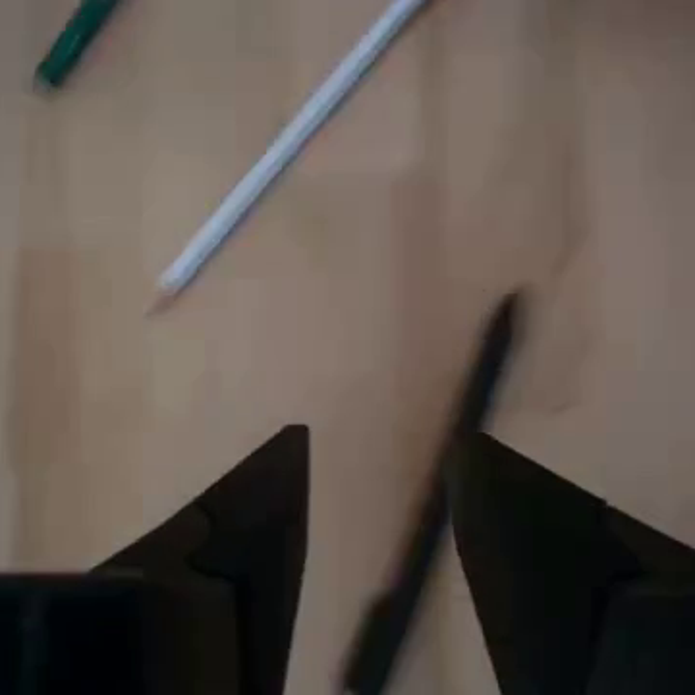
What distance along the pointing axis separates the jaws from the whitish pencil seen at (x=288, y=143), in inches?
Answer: 4.6 inches
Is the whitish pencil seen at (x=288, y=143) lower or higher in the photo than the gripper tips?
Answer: Higher
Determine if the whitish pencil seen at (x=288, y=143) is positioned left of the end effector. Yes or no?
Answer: Yes
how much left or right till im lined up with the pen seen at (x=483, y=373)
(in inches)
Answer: Right: 1.4 inches
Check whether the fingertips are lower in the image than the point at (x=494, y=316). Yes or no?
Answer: Yes
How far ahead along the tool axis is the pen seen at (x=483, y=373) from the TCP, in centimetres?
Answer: 8.0 centimetres
